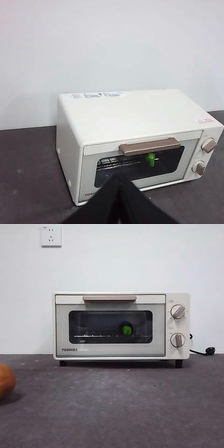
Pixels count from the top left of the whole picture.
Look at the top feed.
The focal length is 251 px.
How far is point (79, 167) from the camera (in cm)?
50.7
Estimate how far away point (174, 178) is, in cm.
67.1
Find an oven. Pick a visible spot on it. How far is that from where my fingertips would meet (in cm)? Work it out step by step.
Where the fingertips would meet: at (120, 191), depth ~ 12.3 cm
Oven: at (136, 116), depth ~ 58.5 cm
Forward = object depth - fingertip depth = 58.5 - 12.3 = 46.2 cm
Right of the fingertips ~ 4.2 cm
Down from the fingertips ~ -6.3 cm
Total distance = sqrt(forward**2 + right**2 + down**2) = sqrt(46.2**2 + 4.2**2 + (-6.3)**2) = 46.8 cm
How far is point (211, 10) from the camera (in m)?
0.857
